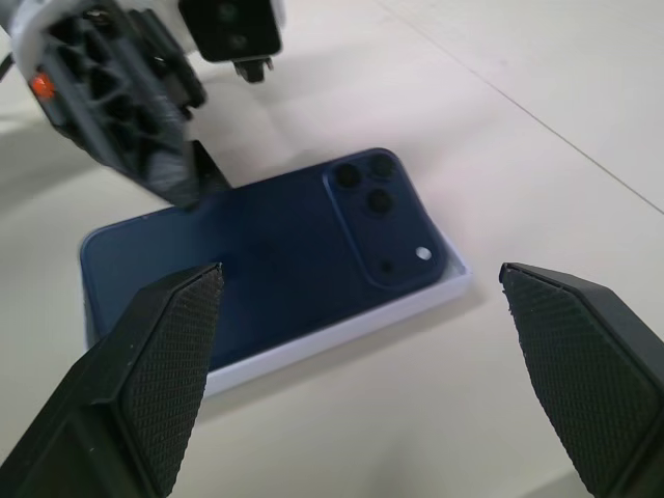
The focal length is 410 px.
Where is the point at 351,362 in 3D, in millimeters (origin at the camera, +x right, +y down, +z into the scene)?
(11, 52, 186)

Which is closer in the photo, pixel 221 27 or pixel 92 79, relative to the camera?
pixel 92 79

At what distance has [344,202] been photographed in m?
0.207

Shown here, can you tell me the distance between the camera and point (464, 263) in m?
0.209

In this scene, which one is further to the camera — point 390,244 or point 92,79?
point 390,244

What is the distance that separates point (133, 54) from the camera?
0.452ft

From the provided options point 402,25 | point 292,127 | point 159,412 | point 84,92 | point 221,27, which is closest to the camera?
point 159,412

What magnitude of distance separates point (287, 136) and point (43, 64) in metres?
0.172

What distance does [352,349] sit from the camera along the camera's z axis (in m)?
0.189

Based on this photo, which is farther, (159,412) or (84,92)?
(84,92)

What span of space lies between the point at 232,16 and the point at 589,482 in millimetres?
189

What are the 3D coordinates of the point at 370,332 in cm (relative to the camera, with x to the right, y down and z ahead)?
(2.1, 4.0, 19.4)

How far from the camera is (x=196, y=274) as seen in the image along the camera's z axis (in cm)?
8.7

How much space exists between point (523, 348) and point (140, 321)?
0.080 m

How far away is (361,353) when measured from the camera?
188 millimetres

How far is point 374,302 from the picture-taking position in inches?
7.44

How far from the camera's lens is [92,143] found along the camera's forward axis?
0.430 ft

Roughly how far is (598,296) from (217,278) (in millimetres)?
79

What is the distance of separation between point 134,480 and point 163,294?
30 millimetres

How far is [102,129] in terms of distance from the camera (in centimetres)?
12.8

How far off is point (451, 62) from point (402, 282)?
25.0cm

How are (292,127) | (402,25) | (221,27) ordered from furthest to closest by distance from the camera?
1. (402,25)
2. (292,127)
3. (221,27)

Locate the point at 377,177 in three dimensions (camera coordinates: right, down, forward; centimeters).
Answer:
(2.7, -3.7, 21.5)
